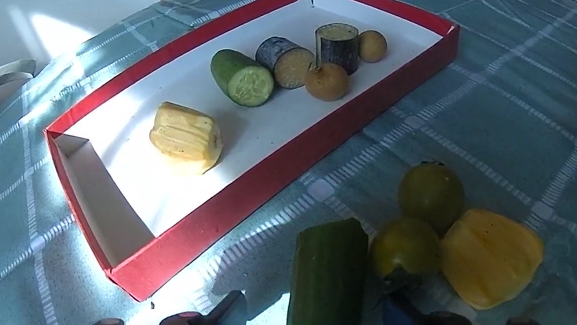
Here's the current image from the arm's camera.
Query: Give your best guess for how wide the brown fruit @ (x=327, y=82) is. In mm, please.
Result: Approximately 31 mm.
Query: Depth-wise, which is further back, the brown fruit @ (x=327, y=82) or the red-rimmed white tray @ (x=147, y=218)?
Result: The brown fruit.
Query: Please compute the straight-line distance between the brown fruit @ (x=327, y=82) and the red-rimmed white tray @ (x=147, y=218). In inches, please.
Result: Approximately 5.8 in.
